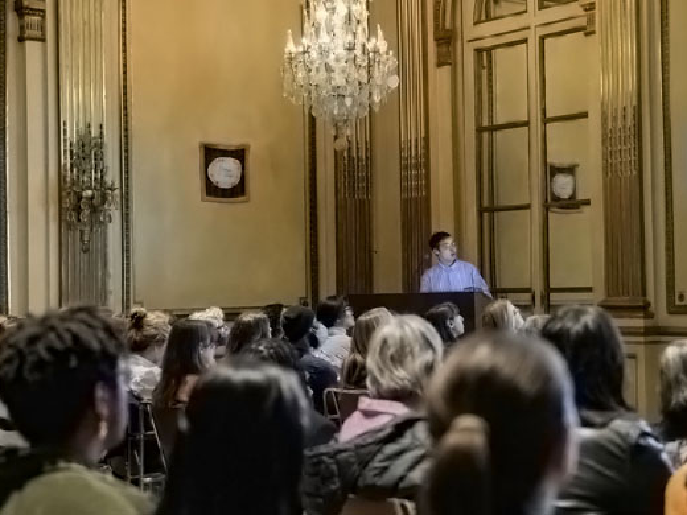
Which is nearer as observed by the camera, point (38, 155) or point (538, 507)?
point (538, 507)

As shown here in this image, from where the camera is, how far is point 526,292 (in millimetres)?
9994

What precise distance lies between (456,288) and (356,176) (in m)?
1.61

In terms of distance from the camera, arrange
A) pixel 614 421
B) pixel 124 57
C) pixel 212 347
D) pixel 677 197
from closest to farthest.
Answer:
pixel 614 421 < pixel 212 347 < pixel 677 197 < pixel 124 57

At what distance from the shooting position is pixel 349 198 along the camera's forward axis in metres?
10.7

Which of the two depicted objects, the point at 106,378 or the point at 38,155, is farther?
the point at 38,155

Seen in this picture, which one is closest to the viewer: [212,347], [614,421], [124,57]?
[614,421]

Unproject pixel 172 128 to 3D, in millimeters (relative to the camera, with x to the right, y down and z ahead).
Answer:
(-1295, -978, 10279)

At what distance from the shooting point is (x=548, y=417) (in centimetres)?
165

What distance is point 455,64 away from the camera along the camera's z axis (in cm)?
1027

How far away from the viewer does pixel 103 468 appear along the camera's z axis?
18.8ft

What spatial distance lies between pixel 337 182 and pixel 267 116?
775 millimetres

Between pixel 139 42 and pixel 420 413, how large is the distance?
7.37 metres

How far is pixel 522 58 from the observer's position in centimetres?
999

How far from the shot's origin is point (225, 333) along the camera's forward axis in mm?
7723

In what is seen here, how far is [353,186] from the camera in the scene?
35.2 ft

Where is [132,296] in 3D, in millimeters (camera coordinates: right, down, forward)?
(-1554, 289, 10040)

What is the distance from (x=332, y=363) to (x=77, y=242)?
12.8 feet

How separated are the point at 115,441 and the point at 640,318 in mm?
6764

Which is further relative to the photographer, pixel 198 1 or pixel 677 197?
pixel 198 1

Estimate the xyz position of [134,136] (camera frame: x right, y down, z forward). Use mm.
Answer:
(-1548, -897, 10063)

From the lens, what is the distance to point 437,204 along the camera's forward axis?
10.3m

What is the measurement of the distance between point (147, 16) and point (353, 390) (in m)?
6.09
